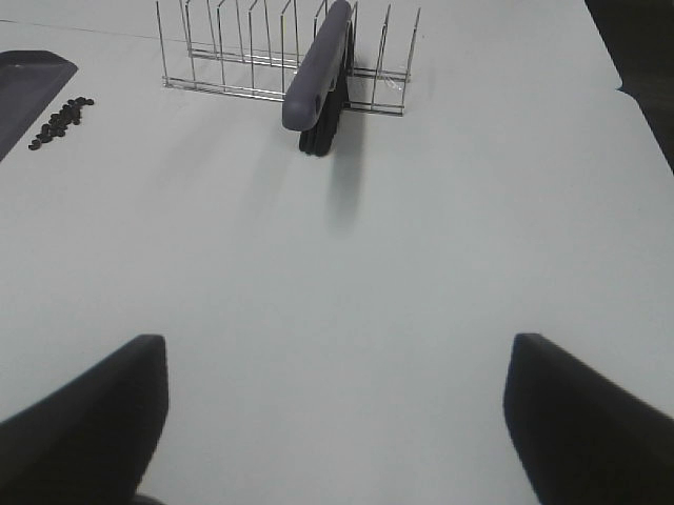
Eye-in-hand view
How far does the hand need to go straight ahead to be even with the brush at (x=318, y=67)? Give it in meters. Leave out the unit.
0.374

